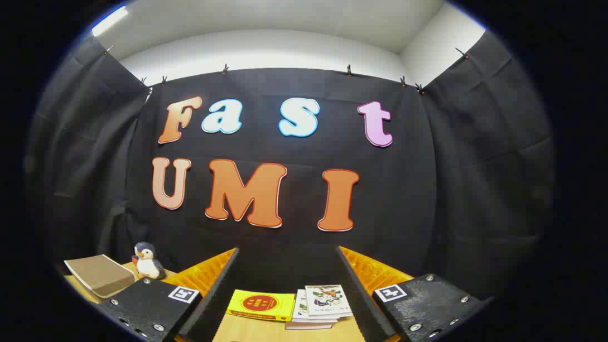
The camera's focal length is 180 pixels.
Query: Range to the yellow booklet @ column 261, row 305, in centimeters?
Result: ~44 cm
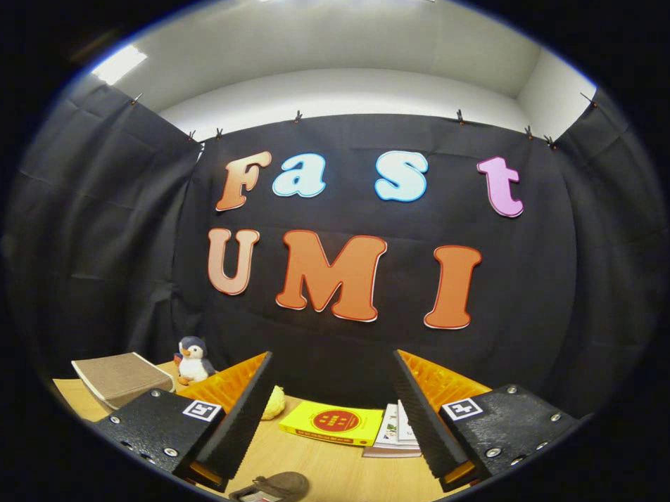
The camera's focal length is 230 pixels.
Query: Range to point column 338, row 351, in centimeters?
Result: ~70 cm
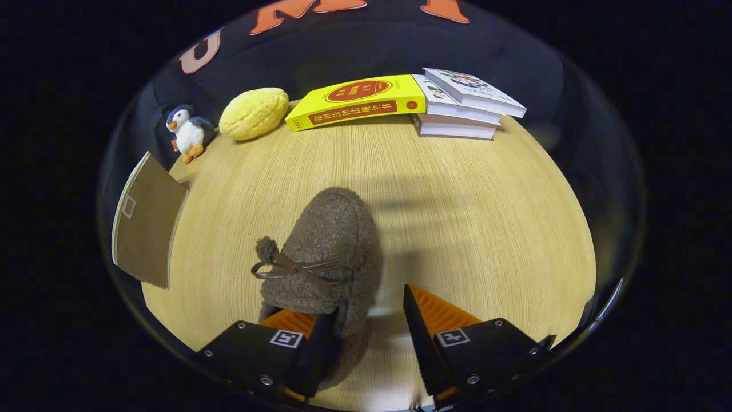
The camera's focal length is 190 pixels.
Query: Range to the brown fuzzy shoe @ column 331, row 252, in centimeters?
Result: ~13 cm
